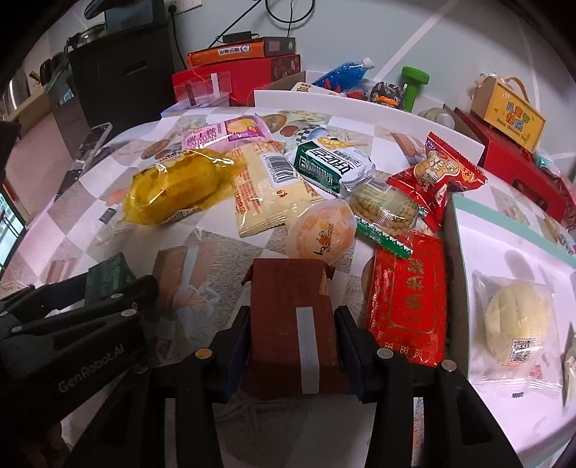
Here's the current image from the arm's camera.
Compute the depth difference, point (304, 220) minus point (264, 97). That's about -18.5 centimetres.
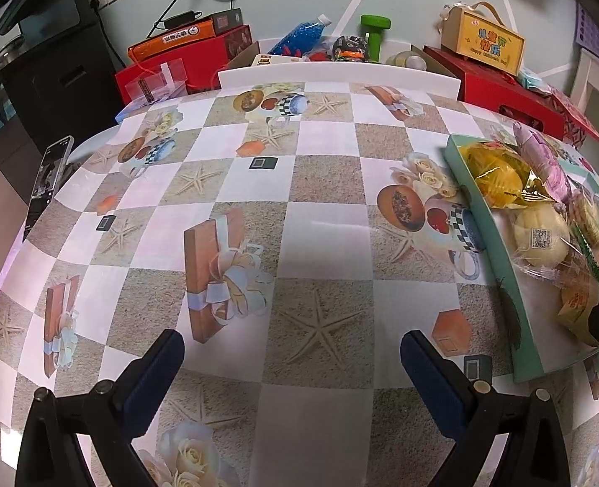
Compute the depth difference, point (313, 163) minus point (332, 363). That's about 9.9 centimetres.
